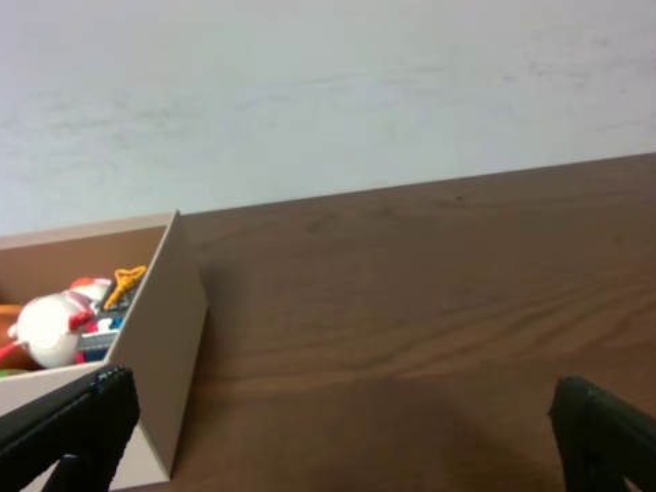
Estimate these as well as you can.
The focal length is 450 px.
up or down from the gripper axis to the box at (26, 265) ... Down
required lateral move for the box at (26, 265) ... Left
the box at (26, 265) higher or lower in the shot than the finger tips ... Higher
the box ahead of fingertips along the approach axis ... 0.263 m
